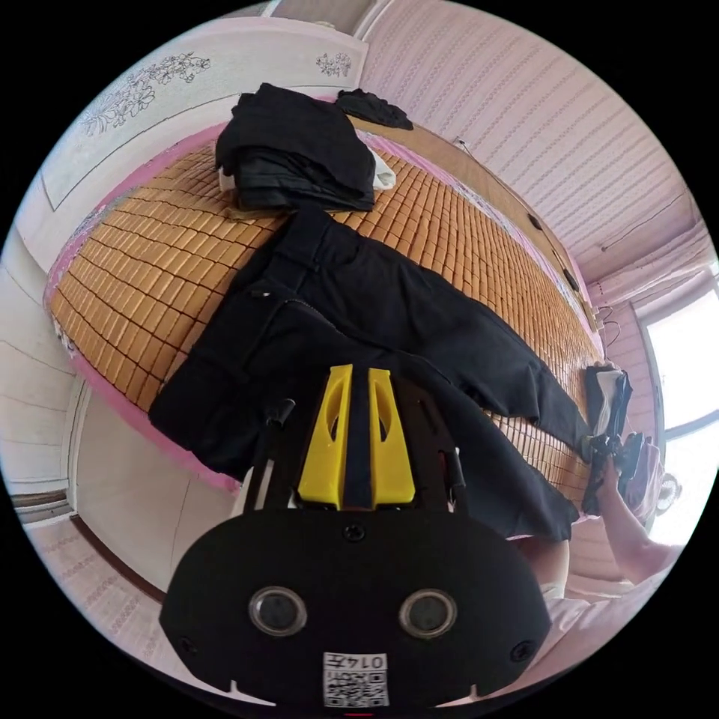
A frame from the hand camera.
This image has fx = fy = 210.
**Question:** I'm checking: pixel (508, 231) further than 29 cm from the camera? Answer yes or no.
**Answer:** yes

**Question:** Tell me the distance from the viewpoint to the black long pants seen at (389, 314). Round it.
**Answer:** around 28 cm

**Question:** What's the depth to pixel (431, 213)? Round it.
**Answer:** around 43 cm

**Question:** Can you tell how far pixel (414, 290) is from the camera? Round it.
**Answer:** around 31 cm

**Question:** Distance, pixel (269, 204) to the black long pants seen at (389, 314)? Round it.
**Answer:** around 25 cm

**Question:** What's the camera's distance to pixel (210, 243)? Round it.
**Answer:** around 24 cm

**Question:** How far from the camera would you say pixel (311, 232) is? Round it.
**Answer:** around 26 cm

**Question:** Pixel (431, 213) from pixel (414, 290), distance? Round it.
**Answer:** around 31 cm

